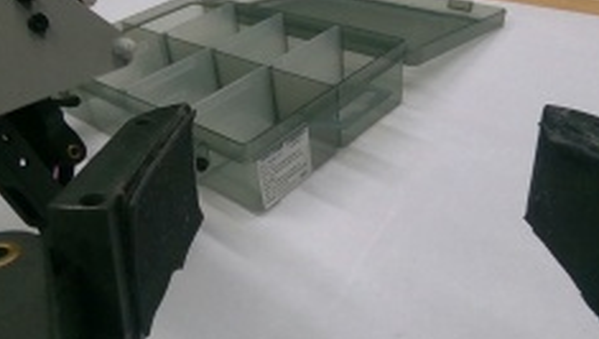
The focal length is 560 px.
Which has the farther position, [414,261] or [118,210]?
[414,261]

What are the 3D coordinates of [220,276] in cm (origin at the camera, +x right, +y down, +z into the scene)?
(-3.3, 4.5, 23.8)

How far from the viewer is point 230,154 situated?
0.247 metres

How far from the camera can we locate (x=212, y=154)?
260 mm

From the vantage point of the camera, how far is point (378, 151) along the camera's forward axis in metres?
0.296

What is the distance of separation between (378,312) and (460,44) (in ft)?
0.799

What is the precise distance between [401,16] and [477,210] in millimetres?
234

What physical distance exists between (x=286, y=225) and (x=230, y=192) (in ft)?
0.113

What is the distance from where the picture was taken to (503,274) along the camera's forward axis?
8.71 inches

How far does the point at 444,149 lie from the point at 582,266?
0.686ft

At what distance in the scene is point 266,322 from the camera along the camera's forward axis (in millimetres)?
216

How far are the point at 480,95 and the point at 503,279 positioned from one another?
5.74 inches

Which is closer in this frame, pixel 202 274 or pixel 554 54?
pixel 202 274

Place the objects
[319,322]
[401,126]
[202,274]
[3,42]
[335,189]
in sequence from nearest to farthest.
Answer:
[3,42] < [319,322] < [202,274] < [335,189] < [401,126]

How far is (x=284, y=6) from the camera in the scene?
1.566 ft

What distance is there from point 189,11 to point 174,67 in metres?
0.116

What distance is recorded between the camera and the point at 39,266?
68 millimetres

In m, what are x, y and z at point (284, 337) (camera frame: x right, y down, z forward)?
(-0.005, 0.062, 0.209)

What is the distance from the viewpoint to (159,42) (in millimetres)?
357

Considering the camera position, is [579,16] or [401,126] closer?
[401,126]

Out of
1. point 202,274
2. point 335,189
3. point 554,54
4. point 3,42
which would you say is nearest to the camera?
point 3,42

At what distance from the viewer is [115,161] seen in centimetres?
8.2

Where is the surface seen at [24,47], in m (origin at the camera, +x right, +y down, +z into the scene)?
(-0.069, -0.031, 0.140)
